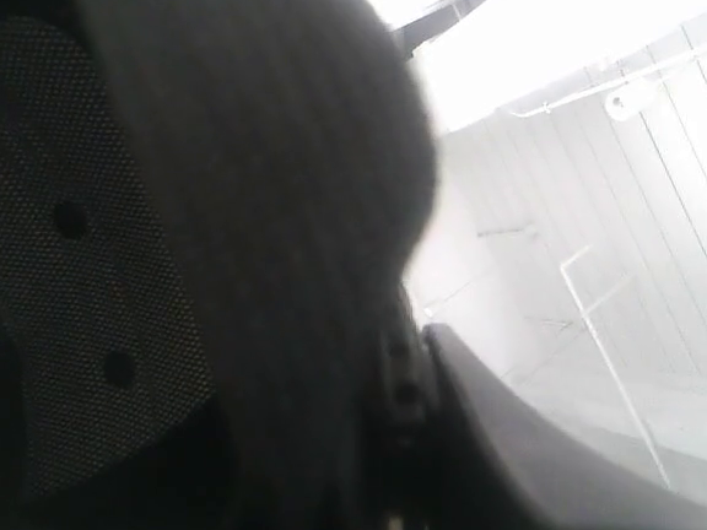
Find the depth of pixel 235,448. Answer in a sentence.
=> It's 0.072 m away.
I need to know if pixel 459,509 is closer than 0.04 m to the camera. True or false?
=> False
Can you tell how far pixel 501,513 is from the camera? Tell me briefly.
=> Maybe 0.059 m.
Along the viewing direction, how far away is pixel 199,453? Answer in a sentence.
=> Its depth is about 0.070 m.
